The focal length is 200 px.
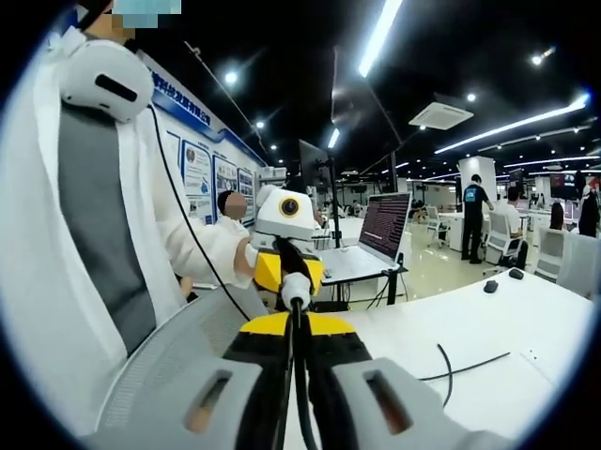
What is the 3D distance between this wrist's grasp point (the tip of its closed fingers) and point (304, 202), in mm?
173

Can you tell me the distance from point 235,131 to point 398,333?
3785mm

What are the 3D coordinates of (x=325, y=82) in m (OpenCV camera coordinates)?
(0.362, -2.092, 2.334)

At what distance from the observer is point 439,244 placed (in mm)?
3682

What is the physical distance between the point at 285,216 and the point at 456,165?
6693 mm

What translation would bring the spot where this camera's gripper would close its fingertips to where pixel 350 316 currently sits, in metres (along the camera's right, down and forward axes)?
(0.158, 0.232, 0.452)

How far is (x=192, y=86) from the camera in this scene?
1809 mm

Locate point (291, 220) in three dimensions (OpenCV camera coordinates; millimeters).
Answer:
(-12, -6, 269)

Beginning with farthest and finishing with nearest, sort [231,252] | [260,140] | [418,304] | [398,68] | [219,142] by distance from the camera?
[260,140] > [219,142] > [398,68] > [418,304] > [231,252]

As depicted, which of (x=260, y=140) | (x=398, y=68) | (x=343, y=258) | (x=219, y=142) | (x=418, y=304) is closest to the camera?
(x=418, y=304)

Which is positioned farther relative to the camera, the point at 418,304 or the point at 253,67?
the point at 253,67

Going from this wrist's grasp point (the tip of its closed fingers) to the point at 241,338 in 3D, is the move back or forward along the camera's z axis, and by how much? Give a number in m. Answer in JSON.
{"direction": "back", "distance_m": 0.049}

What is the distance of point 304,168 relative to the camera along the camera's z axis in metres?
1.46

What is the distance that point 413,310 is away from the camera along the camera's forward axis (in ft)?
1.76

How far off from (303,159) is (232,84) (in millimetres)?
2002

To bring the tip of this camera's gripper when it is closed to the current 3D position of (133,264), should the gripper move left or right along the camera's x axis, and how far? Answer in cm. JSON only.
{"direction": "left", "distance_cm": 21.2}

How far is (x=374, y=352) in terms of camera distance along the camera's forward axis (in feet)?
1.27

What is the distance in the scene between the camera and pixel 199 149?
2144 millimetres

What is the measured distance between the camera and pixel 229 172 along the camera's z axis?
3.02 metres

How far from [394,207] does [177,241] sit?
651 millimetres

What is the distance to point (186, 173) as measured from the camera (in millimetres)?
1888

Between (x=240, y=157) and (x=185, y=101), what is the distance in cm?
180.7

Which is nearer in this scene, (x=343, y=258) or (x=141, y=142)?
(x=141, y=142)

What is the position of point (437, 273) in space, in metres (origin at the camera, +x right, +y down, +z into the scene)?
(2.074, 0.728, 2.424)

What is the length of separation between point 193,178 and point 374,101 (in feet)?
7.16

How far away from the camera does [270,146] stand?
4.72 metres

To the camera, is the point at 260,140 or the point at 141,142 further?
the point at 260,140
